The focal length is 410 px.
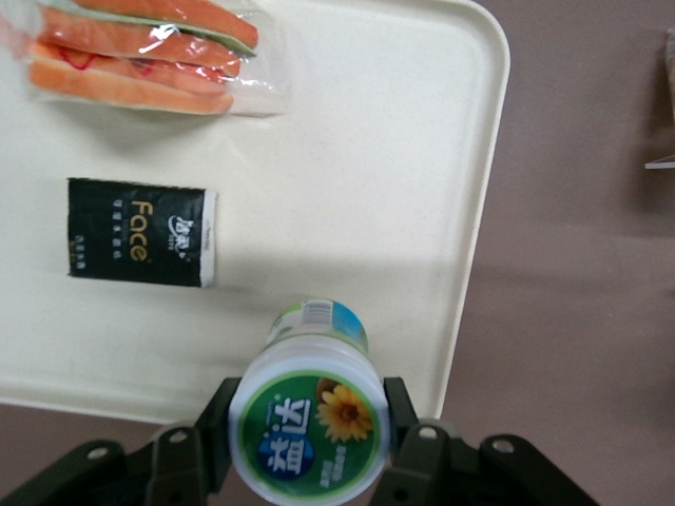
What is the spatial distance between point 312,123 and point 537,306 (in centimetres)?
17.7

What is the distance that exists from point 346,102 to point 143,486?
20.5 cm

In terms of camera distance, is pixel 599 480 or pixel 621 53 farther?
pixel 599 480

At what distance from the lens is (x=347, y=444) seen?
0.132 meters

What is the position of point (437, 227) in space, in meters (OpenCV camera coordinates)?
(0.057, -0.016, 0.243)

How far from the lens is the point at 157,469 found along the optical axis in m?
0.091

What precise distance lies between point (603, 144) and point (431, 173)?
0.341 feet

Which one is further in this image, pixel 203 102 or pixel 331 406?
pixel 203 102

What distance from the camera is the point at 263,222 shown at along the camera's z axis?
242 mm

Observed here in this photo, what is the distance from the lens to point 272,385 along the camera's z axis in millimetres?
129

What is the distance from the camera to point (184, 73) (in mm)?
187

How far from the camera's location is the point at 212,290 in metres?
0.248

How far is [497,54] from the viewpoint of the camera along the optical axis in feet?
0.744

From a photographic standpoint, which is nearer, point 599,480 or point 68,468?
point 68,468

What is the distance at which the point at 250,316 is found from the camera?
25.0 cm

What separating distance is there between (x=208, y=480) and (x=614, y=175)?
0.262 meters

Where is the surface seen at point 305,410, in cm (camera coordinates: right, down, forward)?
(-1.2, 5.1, 13.0)

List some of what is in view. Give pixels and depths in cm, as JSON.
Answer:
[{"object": "black packet", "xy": [143, 232], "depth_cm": 21.2}, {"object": "wrapped sandwich", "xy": [148, 53], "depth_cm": 16.5}, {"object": "green gum", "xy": [310, 425], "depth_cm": 13.1}, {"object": "tray", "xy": [423, 158], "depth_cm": 23.7}]
